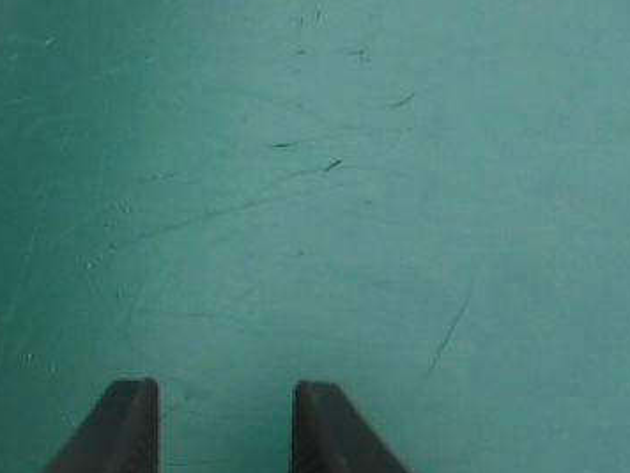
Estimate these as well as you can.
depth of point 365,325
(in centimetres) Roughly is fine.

It's 28 centimetres away.

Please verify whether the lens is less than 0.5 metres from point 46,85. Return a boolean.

True

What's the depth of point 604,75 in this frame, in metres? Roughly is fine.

Estimated at 0.30 metres.

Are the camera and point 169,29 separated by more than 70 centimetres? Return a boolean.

False

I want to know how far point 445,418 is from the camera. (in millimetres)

I'd say 278 millimetres.

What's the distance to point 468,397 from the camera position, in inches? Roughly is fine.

I'd estimate 11 inches.

